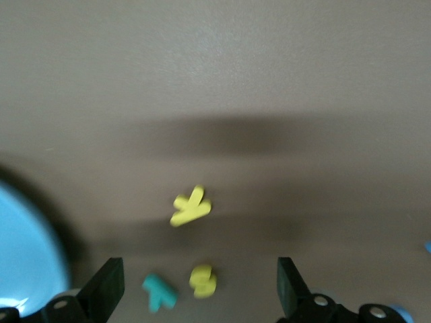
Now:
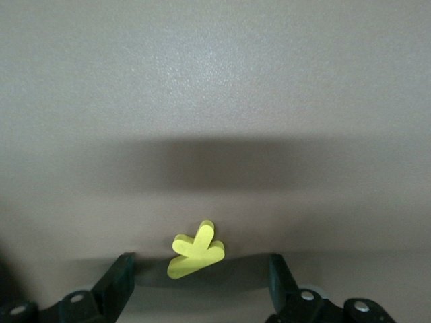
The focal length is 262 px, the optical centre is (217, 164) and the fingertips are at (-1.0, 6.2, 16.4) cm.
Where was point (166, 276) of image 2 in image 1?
[169, 224]
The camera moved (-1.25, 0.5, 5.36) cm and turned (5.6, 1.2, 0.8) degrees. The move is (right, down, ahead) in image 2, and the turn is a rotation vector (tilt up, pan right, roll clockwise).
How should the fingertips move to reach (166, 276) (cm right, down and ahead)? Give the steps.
Match in image 1: (169, 224)
Lens distortion: small
Corrected for the turn = (169, 224) rotated by (-5.6, -1.2, -0.8) degrees = (163, 253)
Disparity in y = 253 - 276 = -23 px
Pixels from centre = 253 - 164 = 89 px
Depth = (focal length × move down - pixels from centre × move ahead) / disparity = (262 × 0.5 - 89 × 5.36) / (-23) = (131 - 477.04) / (-23) = -346.04 / (-23) = 15.0 cm
Right of the camera = (x - centre x) × depth / focal length = (166 - 217) × 15.0 / 262 = -2.9 cm
Down from the camera = (y - centre y) × depth / focal length = (276 - 164) × 15.0 / 262 = 6.4 cm
From the fingertips = (right, down, depth) - fingertips = (-2.9, 6.4, 15.0) - (-1.0, 6.2, 16.4) = (-1.9, 0.2, -1.4) cm
Between the fingers? yes
